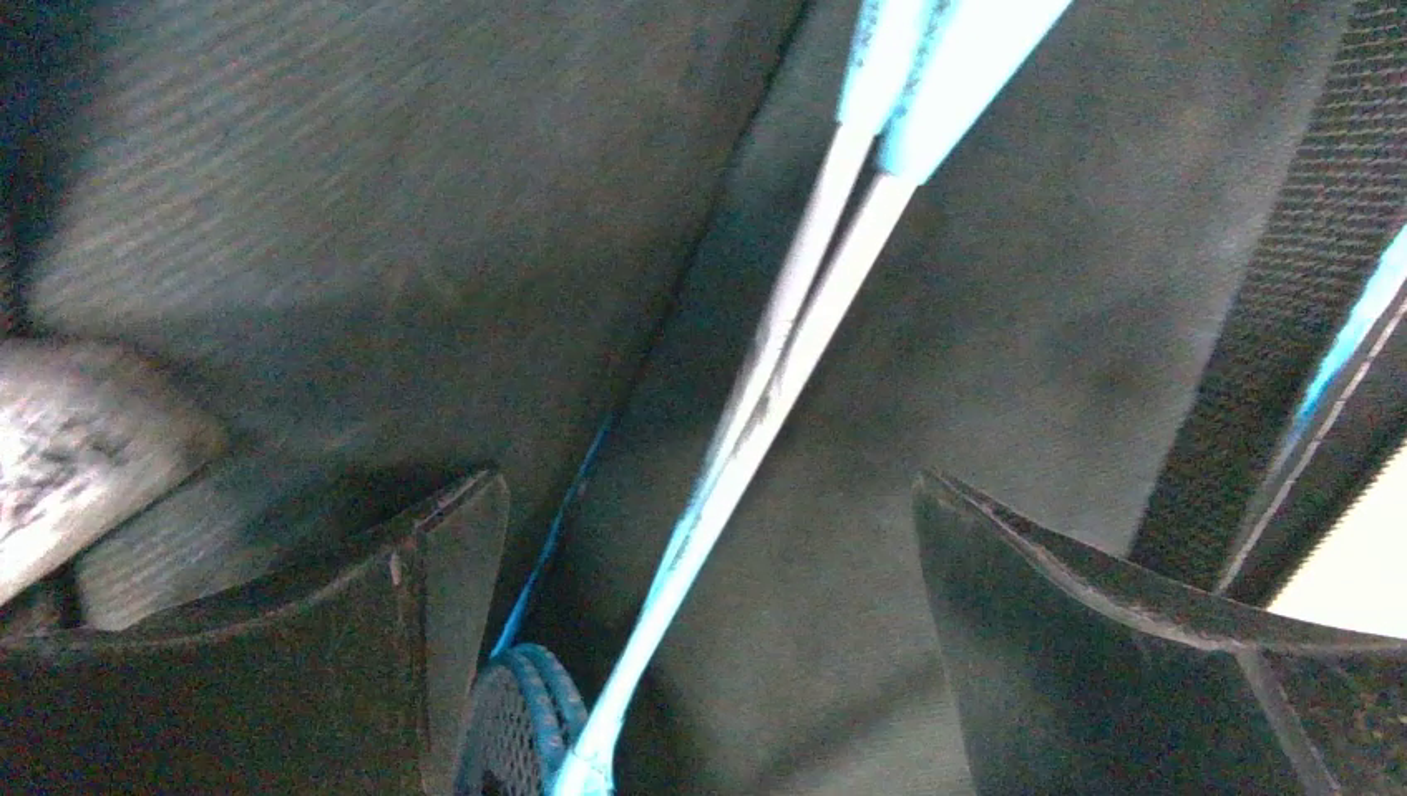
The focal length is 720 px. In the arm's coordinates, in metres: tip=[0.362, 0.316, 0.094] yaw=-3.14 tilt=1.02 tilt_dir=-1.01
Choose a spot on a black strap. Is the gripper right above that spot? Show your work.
Black strap: pixel (1336, 219)
Going straight down, the gripper lands at: (875, 446)
Gap right in the picture ≈ 0.096 m
Gap up in the picture ≈ 0.053 m
Picture right, in the arm's axes = (cos(yaw), sin(yaw)) = (cos(-3.14), sin(-3.14)) = (-1.000, -0.002)
Picture up, in the arm's axes = (-sin(yaw), cos(yaw)) = (0.002, -1.000)
Move = gap right * picture right + gap up * picture up = 0.096 * (-1.000, -0.002) + 0.053 * (0.002, -1.000) = (-0.096, -0.053) m
New position = tip + move = (0.362, 0.316) + (-0.096, -0.053) = (0.266, 0.263) m
Distance to move = sqrt((-0.096)^2 + (-0.053)^2) = 0.110 m
Lined up (within 0.02 m)? 0.110 >= 0.02, so no
